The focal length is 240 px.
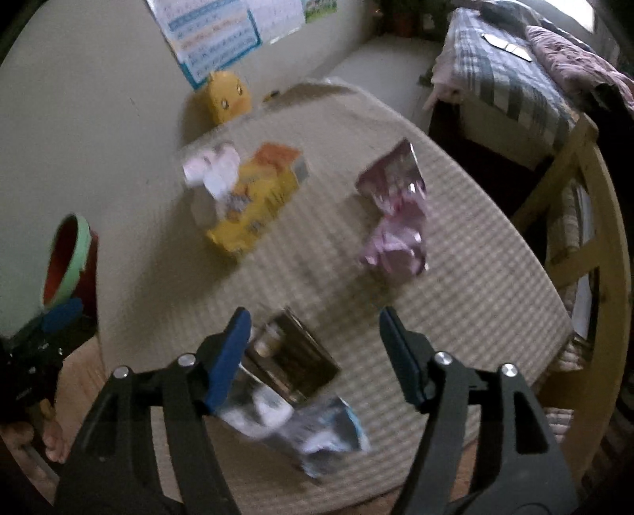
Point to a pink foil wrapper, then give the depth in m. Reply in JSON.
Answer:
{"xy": [396, 221], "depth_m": 0.192}

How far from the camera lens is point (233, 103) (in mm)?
707

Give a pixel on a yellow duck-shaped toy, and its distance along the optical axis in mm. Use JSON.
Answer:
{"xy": [225, 94], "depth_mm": 661}

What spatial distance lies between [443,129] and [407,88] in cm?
92.7

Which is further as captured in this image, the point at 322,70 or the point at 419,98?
the point at 322,70

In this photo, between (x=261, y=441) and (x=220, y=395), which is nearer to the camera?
(x=220, y=395)

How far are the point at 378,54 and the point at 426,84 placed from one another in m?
0.57

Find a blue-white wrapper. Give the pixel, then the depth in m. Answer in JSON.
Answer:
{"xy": [317, 427], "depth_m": 0.138}

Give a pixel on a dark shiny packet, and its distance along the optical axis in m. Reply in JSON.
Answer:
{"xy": [293, 356], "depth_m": 0.171}

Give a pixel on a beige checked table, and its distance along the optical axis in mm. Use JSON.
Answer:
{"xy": [475, 277], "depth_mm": 192}

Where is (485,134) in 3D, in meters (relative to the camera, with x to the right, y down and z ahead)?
(0.348, -0.234, 0.370)

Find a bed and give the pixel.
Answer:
(515,79)

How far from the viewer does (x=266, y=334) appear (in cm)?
18.3

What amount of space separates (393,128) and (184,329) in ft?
1.16

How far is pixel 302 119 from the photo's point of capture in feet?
1.07

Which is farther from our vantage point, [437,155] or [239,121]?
[239,121]

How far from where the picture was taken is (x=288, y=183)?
0.25 metres

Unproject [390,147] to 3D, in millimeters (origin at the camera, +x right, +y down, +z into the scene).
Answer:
(94, -125, 275)

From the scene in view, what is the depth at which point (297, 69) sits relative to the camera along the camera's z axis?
1.00 meters

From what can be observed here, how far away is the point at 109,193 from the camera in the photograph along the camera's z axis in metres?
0.51

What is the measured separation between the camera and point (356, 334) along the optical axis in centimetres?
19.4

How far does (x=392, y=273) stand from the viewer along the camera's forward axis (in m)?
0.18

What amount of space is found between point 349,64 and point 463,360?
169.1 cm
